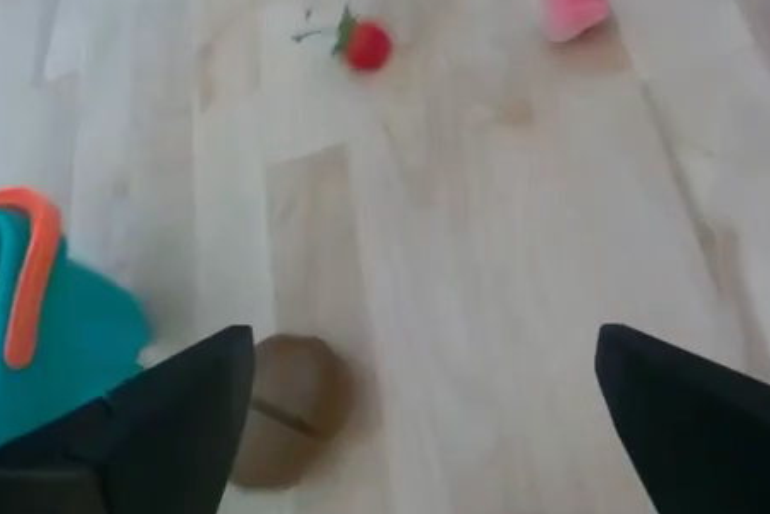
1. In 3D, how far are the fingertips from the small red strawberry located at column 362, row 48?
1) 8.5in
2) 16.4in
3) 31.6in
1
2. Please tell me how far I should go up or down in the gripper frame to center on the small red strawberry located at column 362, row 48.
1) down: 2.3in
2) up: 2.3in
2
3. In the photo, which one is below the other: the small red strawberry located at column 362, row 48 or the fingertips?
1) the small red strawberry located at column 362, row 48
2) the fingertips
2
